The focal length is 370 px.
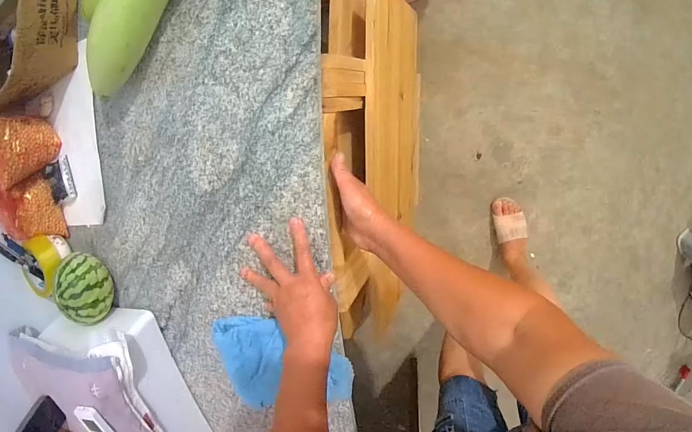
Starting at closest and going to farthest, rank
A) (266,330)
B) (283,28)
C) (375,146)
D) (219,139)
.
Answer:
(283,28) < (219,139) < (266,330) < (375,146)

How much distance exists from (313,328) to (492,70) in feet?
2.767

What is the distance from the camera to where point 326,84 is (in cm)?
45.8

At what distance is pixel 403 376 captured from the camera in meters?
1.281

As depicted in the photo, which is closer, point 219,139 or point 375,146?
point 219,139

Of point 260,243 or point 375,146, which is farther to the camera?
point 375,146

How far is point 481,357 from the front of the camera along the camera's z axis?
337 mm

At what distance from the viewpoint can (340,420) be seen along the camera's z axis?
59.9cm

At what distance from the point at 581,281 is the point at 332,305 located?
1.039 metres

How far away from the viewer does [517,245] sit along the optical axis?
97.9 cm

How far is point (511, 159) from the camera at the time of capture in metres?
0.981

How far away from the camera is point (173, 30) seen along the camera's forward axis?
16.36 inches

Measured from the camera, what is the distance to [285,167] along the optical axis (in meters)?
0.454

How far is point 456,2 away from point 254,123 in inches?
30.69

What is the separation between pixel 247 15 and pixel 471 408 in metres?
0.772

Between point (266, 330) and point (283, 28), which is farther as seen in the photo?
point (266, 330)

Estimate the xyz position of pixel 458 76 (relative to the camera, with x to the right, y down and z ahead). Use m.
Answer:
(0.292, -0.387, 0.940)

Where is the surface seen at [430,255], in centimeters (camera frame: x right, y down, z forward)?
(9.1, 4.2, 39.5)

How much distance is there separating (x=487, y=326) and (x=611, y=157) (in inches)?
36.66

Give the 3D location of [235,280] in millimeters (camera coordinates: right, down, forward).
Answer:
(-164, 90, 525)

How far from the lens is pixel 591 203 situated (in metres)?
0.989

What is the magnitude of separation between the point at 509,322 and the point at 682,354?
1.641m

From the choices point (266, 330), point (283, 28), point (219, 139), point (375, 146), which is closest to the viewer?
point (283, 28)
